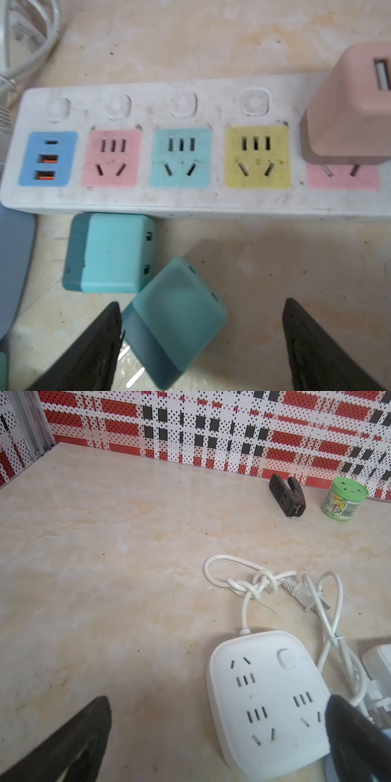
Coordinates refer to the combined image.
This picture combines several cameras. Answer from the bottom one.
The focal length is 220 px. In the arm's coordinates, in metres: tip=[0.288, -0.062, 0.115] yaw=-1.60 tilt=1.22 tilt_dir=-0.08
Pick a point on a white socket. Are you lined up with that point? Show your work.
White socket: at (265, 696)
Where the gripper would land if lowered straight down: (194, 753)
Gap right in the picture: about 0.053 m
Gap up in the picture: about 0.033 m
Picture right, in the arm's axes = (cos(yaw), sin(yaw)) = (cos(-1.60), sin(-1.60)) = (-0.029, -1.000)
Picture up, in the arm's axes = (-sin(yaw), cos(yaw)) = (1.000, -0.029)
Move = gap right * picture right + gap up * picture up = 0.053 * (-0.029, -1.000) + 0.033 * (1.000, -0.029) = (0.031, -0.054) m
Goal = tip + move = (0.288, -0.062) + (0.031, -0.054) = (0.319, -0.116) m
Length of the move = sqrt(0.031^2 + (-0.054)^2) = 0.062 m
Lined up (within 0.02 m)? 0.062 >= 0.02, so no
